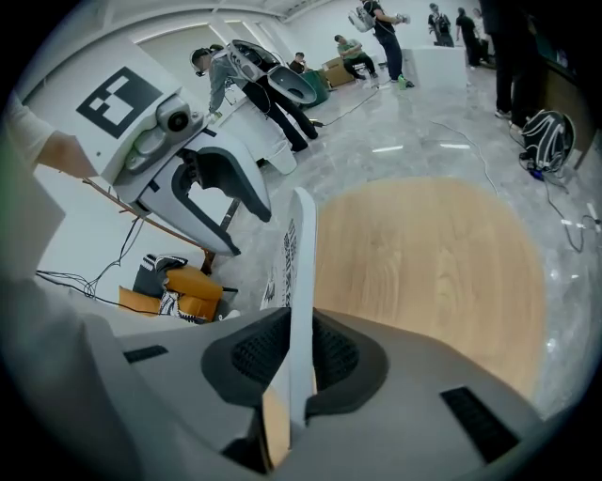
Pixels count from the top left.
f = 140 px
Checking point (364, 195) against point (358, 132), the one with less depth is point (364, 195).
When point (355, 254) and point (314, 192) are compared by camera distance, the farther is point (314, 192).
The estimated depth of point (399, 231) from the camera is 20.6 centimetres.
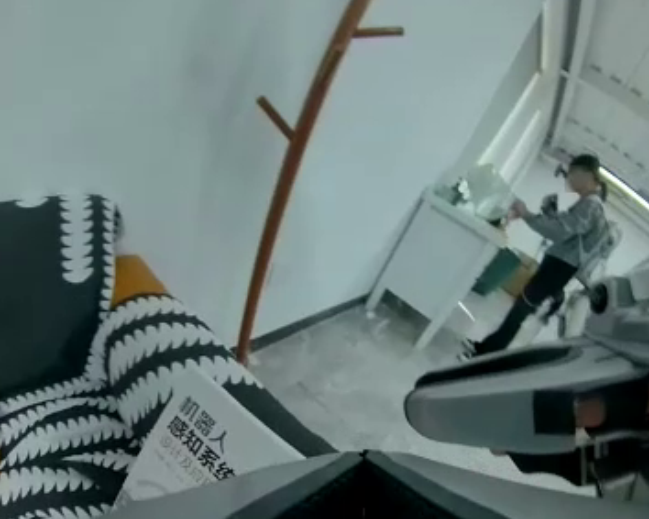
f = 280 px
Checking point (417, 268) against point (151, 129), the one with less depth is point (151, 129).
When point (538, 354) and point (470, 413) are compared by camera distance, the farther is point (538, 354).
The estimated depth of point (400, 334) from the camera is 163.7 centimetres.
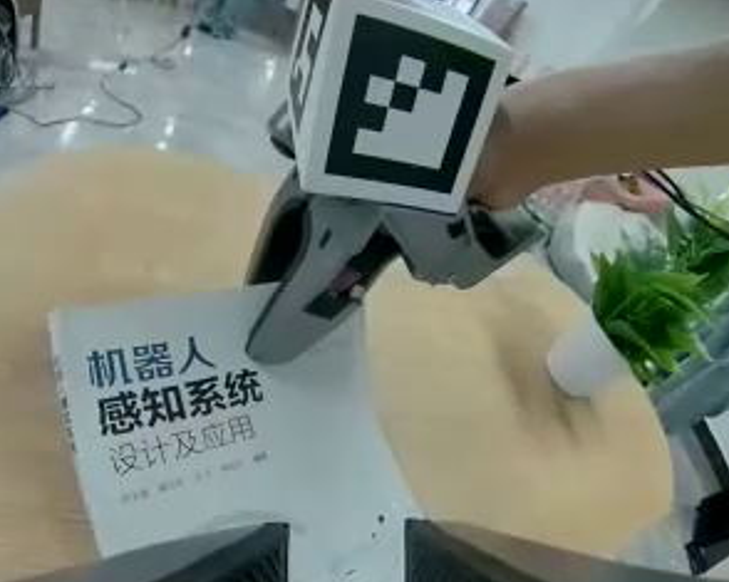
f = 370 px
Checking point (68, 236) against point (606, 429), the one with less depth is point (68, 236).
When point (169, 402) and point (167, 211) are compared by camera distance, the farther is point (167, 211).
The estimated depth of point (660, 266) from the camera is 36.4 centimetres.
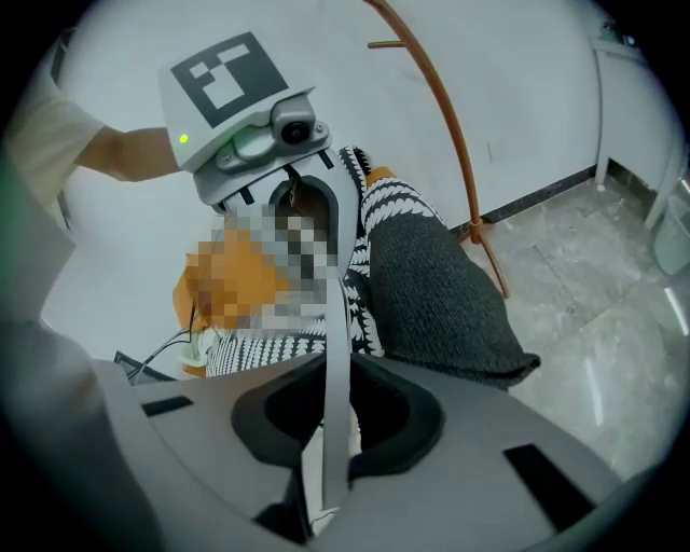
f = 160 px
Checking point (224, 151) against point (445, 216), the one with less depth is point (224, 151).
When point (223, 341) and point (281, 165) are compared by camera distance, the farther is point (223, 341).
The estimated depth of point (473, 280) from the camera is 13.6 centimetres.
